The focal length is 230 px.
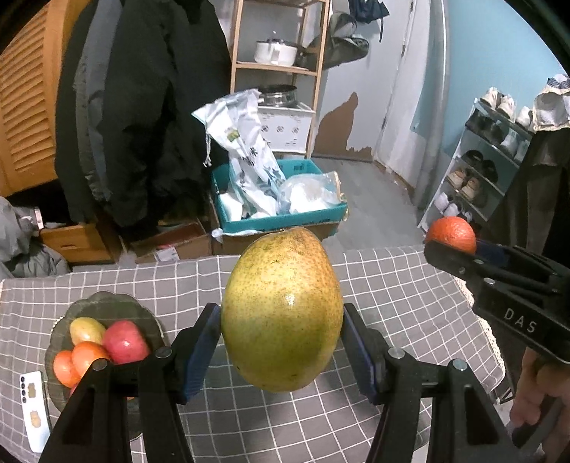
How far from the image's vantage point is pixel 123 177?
17.40 inches

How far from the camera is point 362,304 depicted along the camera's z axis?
404 millimetres

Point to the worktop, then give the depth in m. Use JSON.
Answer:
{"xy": [393, 277], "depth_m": 0.454}

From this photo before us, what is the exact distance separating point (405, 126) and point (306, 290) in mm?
1919

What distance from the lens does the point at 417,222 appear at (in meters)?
1.333

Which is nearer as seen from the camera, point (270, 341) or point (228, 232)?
point (270, 341)

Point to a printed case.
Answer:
[33, 408]

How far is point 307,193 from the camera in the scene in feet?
2.114

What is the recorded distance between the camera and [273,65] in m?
0.613

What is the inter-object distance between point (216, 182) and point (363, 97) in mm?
1456

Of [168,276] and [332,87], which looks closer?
[168,276]

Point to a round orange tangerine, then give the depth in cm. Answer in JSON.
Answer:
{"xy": [452, 233], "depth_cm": 13.6}

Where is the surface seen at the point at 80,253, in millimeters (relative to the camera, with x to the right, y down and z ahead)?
(-805, 70, 650)

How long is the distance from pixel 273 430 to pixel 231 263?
284 mm

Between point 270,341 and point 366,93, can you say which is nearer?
point 270,341

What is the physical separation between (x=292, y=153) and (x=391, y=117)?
1.325m

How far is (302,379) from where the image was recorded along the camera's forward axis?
0.087m

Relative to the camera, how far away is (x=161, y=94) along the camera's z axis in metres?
0.415

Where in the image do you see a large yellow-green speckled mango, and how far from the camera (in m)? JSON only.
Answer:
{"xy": [281, 312], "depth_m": 0.083}

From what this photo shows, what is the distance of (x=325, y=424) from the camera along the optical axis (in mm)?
233

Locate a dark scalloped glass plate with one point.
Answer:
[86, 305]

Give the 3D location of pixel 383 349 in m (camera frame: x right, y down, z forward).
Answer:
(0.038, 0.044, 0.074)
